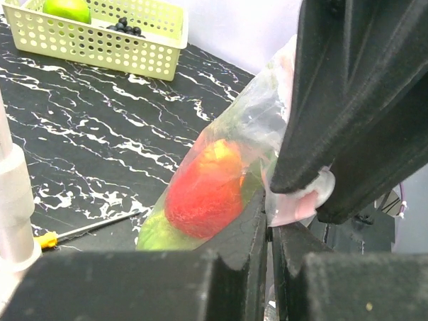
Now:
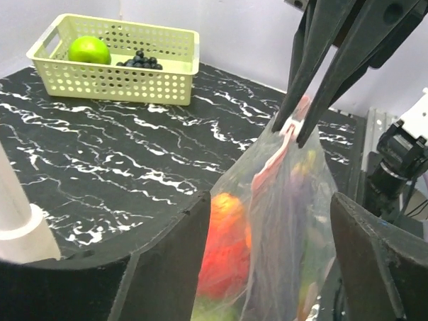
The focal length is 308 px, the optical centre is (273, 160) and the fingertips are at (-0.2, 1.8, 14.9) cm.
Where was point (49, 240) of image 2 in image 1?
[27, 185]
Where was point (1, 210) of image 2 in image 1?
out of view
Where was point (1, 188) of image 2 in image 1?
out of view
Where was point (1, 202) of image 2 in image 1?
out of view
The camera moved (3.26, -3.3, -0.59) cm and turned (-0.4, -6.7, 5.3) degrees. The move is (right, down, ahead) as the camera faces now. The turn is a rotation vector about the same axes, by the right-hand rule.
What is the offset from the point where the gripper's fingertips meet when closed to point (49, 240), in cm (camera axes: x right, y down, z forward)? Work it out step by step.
Match in image 1: (27, 185)
Lens distortion: small
Without the rotation = (27, 185) rotated by (0.4, 6.7, -5.3) degrees = (84, 200)
Disparity in y = 200 - 240 = -40 px
Pixels from centre = 200 - 160 = 40 px
Depth = (focal length * move down - pixels from centre * move ahead) / disparity = (308 * (-3.3) - 40 * (-0.59)) / (-40) = (-1016.4 - (-23.6)) / (-40) = -992.8 / (-40) = 24.8 cm
Right of the camera: about -18.4 cm
Down from the camera: about 6.5 cm
From the fingertips = (right, down, depth) - fingertips = (-18.4, 6.5, 24.8) - (-0.2, 1.8, 14.9) = (-18.2, 4.7, 9.9) cm
If I closed now, would that point be between the fingertips? no
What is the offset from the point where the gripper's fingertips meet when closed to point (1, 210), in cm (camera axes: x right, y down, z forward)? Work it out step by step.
Match in image 1: out of view, so can't triangulate
Depth by eye: about 20.7 cm
Right of the camera: about -18.6 cm
Down from the camera: about 3.4 cm
From the fingertips = (right, down, depth) - fingertips = (-18.6, 3.4, 20.7) - (-0.2, 1.8, 14.9) = (-18.4, 1.6, 5.8) cm
If I closed now, would that point be between the fingertips? no
